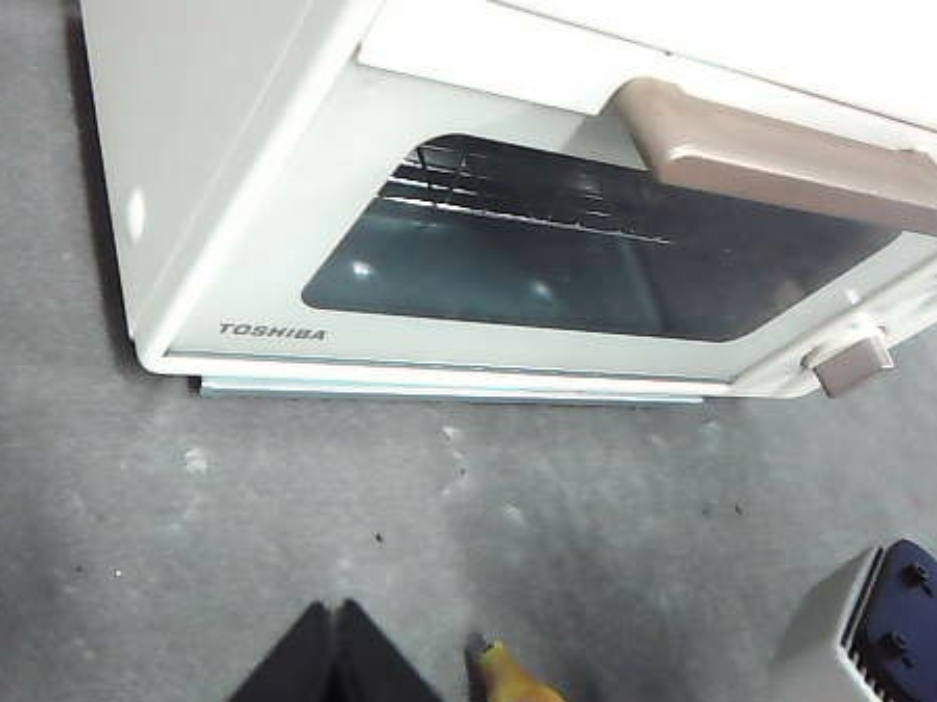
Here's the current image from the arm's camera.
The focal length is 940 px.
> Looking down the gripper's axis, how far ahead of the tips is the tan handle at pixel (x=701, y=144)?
It's 5.4 inches.
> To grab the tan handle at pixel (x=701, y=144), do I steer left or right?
Right!
